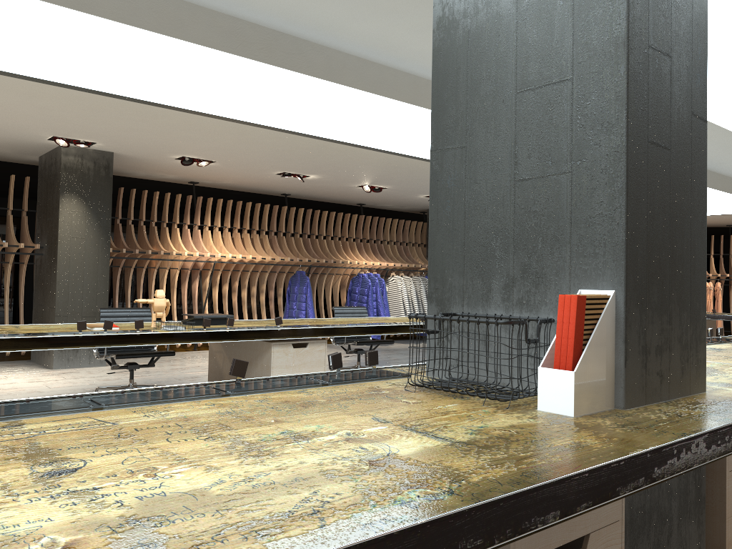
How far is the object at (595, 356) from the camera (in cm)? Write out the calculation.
Edge pixels: (580, 289), (579, 416)
True size ≈ 40.9 cm
Size in the image = √((580 − 579)² + (416 − 289)²) = 127 px
Focal length ≈ 630 px
Distance from the camera = focal length × true size / size in the image = 630 × 40.9 / 127 = 202.9 cm
